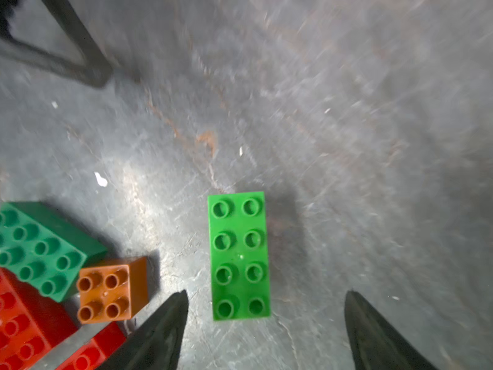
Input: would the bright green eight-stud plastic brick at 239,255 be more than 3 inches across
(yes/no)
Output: no
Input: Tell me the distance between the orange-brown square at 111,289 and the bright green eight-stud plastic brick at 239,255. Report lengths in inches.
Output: Straight line: 3.5 inches.
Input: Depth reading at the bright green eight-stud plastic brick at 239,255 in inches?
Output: It's 4.5 inches away.
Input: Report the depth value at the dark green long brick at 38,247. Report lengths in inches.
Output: 5.1 inches or so.
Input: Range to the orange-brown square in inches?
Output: It's 5.2 inches away.
